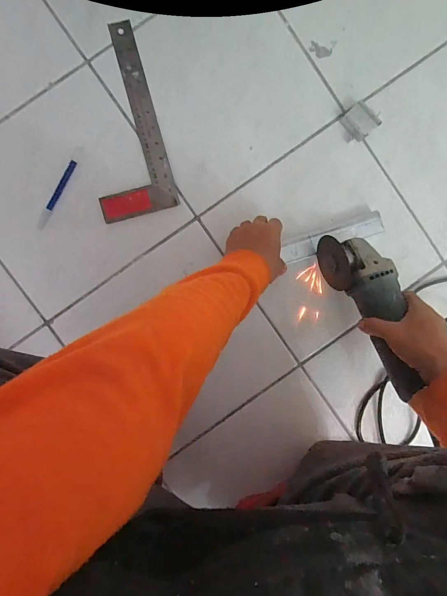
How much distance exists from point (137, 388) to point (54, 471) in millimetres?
61

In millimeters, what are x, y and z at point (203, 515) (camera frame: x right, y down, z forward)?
(-11, 116, 174)

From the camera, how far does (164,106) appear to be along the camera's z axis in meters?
0.52

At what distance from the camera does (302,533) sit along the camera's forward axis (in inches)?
6.24

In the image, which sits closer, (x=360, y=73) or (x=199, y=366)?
(x=199, y=366)

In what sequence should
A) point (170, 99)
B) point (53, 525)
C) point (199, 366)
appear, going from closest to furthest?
point (53, 525) → point (199, 366) → point (170, 99)

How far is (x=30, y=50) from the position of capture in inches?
20.58

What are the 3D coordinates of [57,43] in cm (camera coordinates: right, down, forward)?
(-26.5, -40.7, 52.2)

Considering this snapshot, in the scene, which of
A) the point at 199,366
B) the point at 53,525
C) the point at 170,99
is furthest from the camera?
the point at 170,99

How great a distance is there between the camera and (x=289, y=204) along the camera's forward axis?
0.55 metres

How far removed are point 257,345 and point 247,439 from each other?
161 millimetres

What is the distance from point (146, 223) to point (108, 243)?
71 millimetres

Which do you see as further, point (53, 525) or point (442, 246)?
point (442, 246)

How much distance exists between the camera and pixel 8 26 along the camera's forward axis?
1.697 ft

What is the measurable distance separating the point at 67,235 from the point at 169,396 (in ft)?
1.38

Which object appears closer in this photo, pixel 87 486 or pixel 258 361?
pixel 87 486

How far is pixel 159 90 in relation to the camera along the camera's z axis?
52.2 centimetres

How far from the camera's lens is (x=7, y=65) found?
0.53 metres

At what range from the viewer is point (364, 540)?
0.16m

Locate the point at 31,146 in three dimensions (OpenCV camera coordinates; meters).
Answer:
(-0.305, -0.241, 0.518)

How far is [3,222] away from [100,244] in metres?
0.16

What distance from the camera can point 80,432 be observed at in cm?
14.3

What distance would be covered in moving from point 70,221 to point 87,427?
462mm
